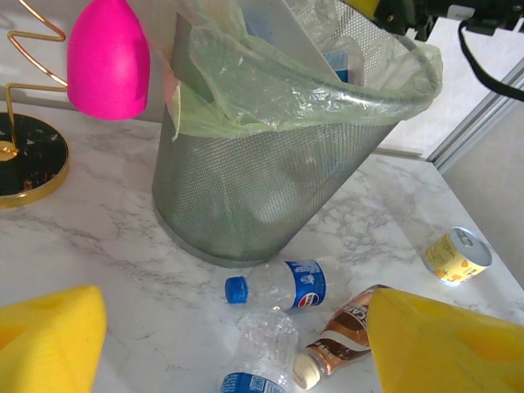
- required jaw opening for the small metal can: 9.4 centimetres
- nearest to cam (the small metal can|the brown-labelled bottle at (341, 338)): the brown-labelled bottle
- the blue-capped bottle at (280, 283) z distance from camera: 41.4 centimetres
